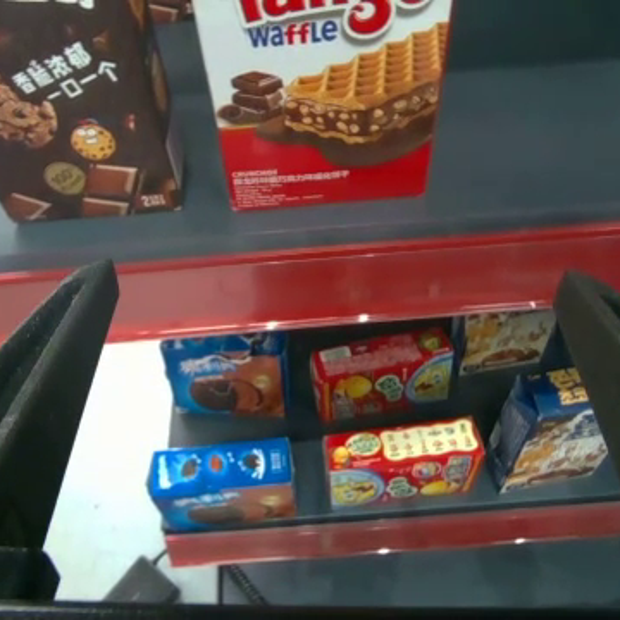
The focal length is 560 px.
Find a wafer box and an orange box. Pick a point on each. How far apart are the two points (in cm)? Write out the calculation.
Wafer box: at (322, 66), depth ≈ 22.3 cm
Orange box: at (419, 458), depth ≈ 52.2 cm
Gap across the image ≈ 25.4 cm
Depth gap = 52.2 − 22.3 = 29.9 cm
Straight-line distance = √(gap across the image² + depth gap²) = √(25.4² + 29.9²) = 39.2 cm
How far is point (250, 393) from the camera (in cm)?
61.9
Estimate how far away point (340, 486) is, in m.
0.539
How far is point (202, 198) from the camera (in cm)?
28.2
